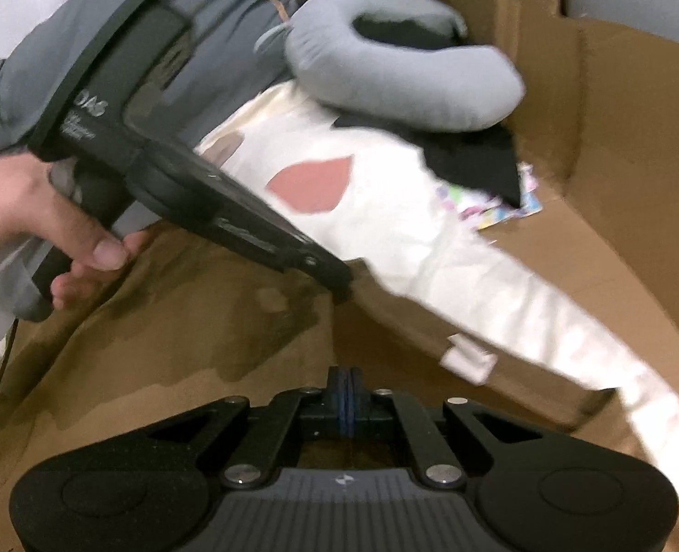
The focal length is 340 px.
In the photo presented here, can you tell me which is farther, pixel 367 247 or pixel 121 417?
pixel 367 247

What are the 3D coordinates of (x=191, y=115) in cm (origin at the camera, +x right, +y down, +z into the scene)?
(-20.4, -22.3, 40.6)

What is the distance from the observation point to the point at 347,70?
0.964 ft

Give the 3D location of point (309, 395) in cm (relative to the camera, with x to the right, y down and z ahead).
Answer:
(-0.8, 3.3, 9.1)

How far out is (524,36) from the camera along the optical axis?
0.278m

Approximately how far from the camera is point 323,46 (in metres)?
0.300

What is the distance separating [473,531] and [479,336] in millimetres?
151

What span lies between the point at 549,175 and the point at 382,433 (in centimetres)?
39.4

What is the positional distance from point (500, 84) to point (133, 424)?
41.5 centimetres

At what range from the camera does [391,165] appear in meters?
0.269

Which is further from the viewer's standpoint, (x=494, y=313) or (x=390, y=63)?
(x=390, y=63)

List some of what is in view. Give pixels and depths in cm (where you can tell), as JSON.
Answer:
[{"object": "small white tag", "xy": [466, 360], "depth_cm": 16.9}, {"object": "white cloth", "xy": [442, 238], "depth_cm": 25.1}, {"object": "brown garment", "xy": [175, 330]}]

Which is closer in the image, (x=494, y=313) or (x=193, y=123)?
(x=494, y=313)

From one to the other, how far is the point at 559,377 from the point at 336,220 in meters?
0.186

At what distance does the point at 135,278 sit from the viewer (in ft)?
0.783

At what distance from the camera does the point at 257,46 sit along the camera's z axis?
14.30 inches

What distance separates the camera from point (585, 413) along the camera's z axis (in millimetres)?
130

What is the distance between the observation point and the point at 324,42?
0.985 feet
